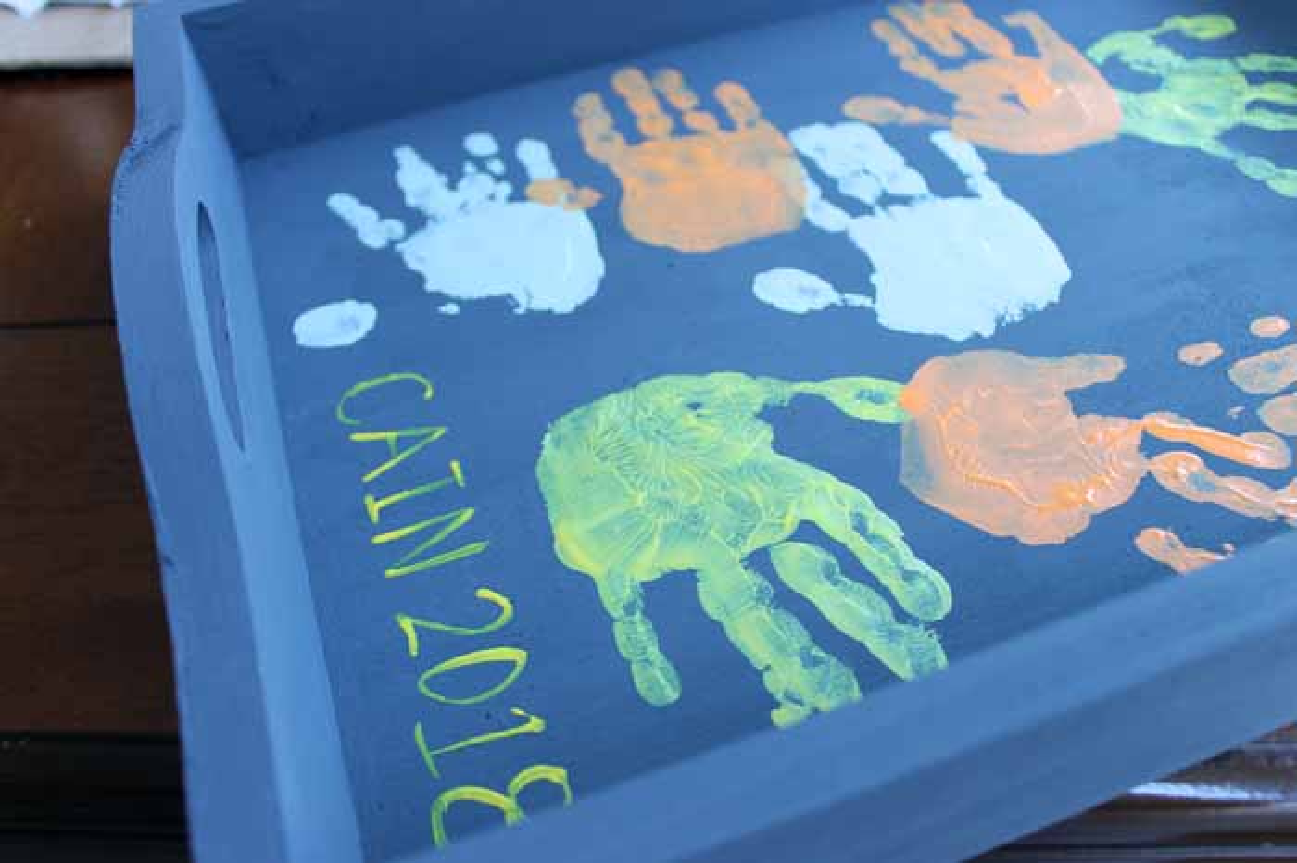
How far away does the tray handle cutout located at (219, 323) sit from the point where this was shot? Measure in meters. Approx. 0.562 m
